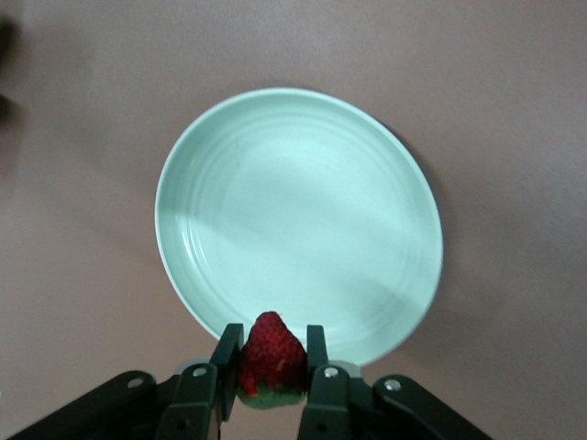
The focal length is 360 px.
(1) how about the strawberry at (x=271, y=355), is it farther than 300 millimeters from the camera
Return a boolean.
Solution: False
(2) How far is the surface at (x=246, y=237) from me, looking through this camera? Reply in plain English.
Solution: 270 millimeters.
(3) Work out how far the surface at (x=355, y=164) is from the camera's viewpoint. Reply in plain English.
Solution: 229 millimeters, roughly.
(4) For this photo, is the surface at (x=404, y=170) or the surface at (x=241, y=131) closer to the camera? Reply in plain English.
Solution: Should be the surface at (x=404, y=170).
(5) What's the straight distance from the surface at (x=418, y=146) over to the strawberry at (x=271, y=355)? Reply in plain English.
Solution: About 155 millimeters apart.
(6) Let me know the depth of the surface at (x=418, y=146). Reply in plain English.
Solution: It's about 219 millimeters away.
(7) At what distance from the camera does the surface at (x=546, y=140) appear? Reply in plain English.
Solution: 199 millimeters, roughly.
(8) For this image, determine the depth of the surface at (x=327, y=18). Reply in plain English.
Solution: Estimated at 213 millimeters.
